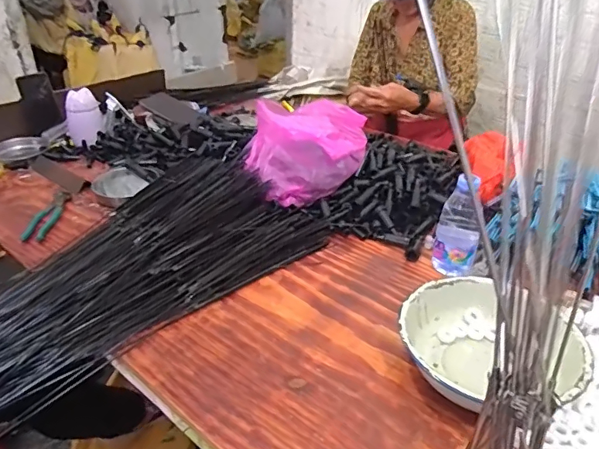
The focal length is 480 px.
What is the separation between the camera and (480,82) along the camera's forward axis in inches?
71.60

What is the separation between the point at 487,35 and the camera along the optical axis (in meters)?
1.77

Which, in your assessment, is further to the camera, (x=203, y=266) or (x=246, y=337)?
(x=203, y=266)

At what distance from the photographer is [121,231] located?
0.81 m

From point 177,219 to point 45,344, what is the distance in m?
0.27

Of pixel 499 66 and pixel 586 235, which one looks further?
pixel 499 66

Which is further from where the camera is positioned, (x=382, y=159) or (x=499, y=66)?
(x=499, y=66)

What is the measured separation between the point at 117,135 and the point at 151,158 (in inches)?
9.07

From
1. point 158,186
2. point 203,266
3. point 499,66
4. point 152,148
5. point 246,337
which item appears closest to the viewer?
point 246,337

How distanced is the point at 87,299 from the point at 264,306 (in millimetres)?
245

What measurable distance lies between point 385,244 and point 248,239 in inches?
9.48

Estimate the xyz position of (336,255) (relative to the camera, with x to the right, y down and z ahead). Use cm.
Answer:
(6.2, 5.2, 81.3)

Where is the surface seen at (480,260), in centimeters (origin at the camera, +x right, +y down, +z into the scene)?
(29.3, 5.8, 77.8)

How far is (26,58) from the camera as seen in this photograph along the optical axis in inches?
90.54

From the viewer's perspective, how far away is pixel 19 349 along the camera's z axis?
1.994ft

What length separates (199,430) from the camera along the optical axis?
53.3cm

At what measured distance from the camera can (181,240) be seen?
76.4cm

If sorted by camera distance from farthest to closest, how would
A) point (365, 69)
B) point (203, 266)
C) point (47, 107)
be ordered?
1. point (365, 69)
2. point (47, 107)
3. point (203, 266)

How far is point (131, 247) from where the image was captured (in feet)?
2.44

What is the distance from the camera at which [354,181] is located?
91.0 centimetres

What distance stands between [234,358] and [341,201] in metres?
0.38

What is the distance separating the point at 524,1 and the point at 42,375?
1.82 meters

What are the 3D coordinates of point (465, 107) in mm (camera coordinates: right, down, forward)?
(491, -347, 1426)
